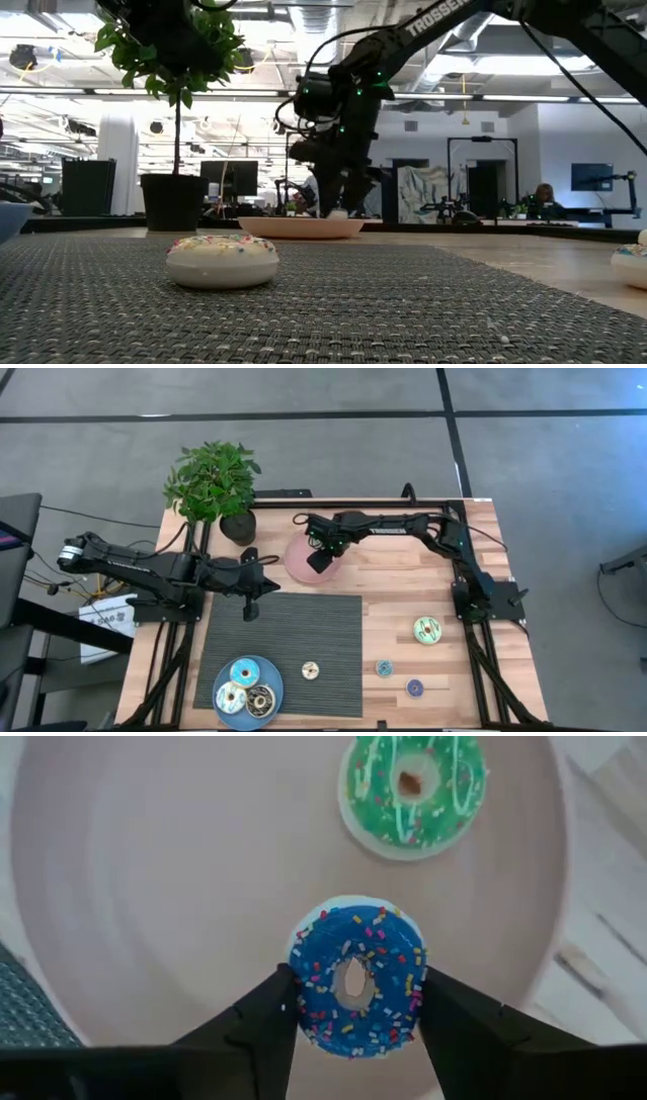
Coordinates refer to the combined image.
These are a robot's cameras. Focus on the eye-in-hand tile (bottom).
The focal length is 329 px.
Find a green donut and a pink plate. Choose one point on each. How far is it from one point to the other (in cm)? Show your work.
Green donut: pixel (414, 787), depth ≈ 10.6 cm
Pink plate: pixel (151, 888), depth ≈ 13.6 cm
Offset in the image plane ≈ 10.5 cm
Depth offset = 13.6 - 10.6 = 3.0 cm
Distance = √(offset in the image plane² + depth offset²) = √(10.5² + 3.0²) = 10.9 cm
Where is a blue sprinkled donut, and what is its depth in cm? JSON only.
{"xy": [356, 979], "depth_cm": 11.9}
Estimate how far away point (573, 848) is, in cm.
12.2
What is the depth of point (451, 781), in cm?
10.5
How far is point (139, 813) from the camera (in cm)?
13.2
